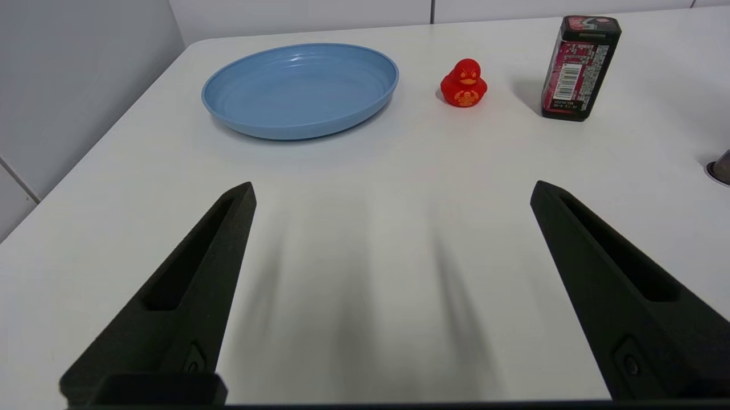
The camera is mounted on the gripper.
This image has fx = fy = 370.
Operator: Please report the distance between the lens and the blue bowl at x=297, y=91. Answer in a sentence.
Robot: The z-distance from the camera to the blue bowl at x=297, y=91 is 41.0 centimeters.
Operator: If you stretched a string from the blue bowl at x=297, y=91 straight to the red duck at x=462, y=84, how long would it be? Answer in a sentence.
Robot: Measured point to point, the blue bowl at x=297, y=91 and the red duck at x=462, y=84 are 17.9 centimeters apart.
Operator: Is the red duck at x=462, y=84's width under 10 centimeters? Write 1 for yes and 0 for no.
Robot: 1
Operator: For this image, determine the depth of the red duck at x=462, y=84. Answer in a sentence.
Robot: The camera sees the red duck at x=462, y=84 at a depth of 35.8 centimeters.
